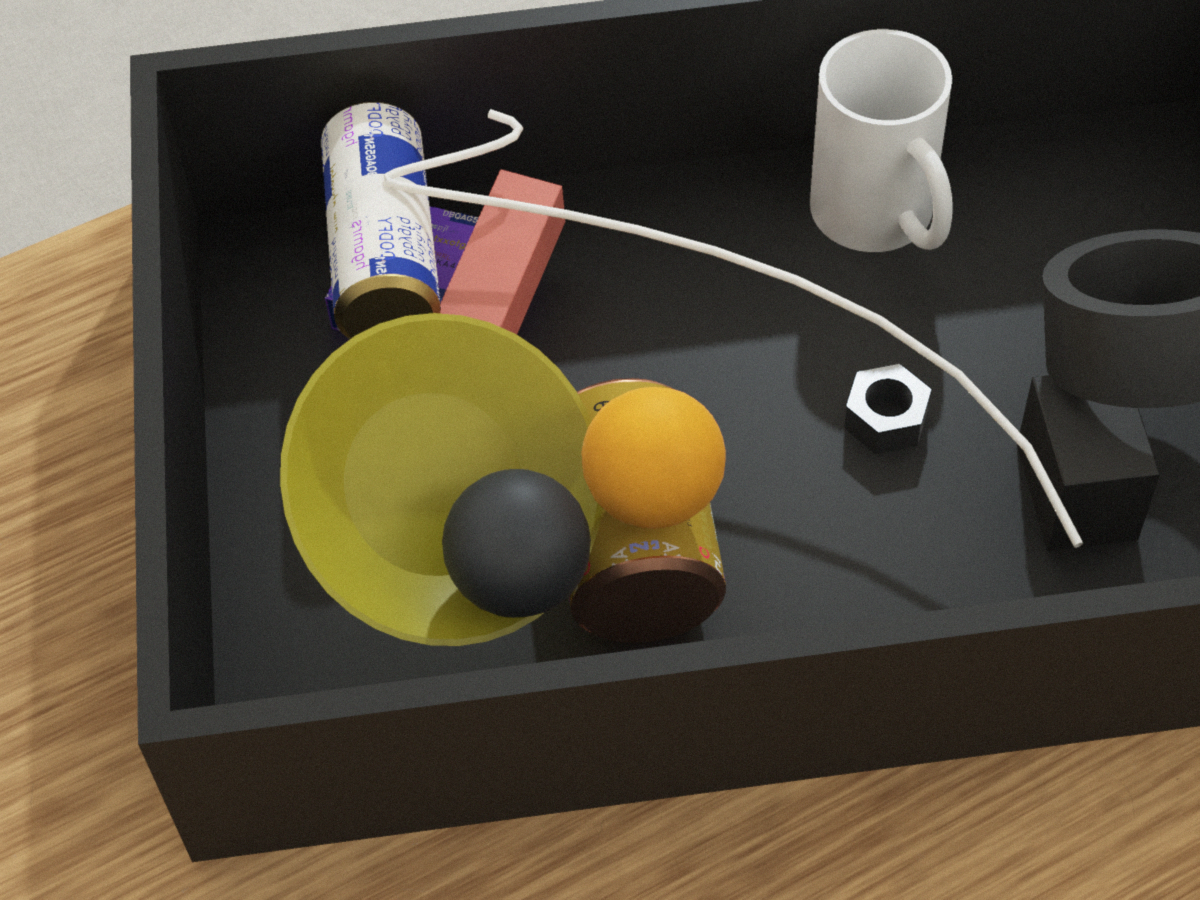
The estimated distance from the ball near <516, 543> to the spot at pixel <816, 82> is 37.9 centimeters.
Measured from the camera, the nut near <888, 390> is 111.4 centimeters away.
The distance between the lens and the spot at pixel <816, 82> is 118.2 centimeters.
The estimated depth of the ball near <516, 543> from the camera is 93.5 centimeters.
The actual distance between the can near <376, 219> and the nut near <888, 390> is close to 27.6 centimeters.
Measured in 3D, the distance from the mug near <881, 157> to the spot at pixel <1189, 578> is 30.3 centimeters.
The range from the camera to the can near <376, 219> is 107.6 centimeters.
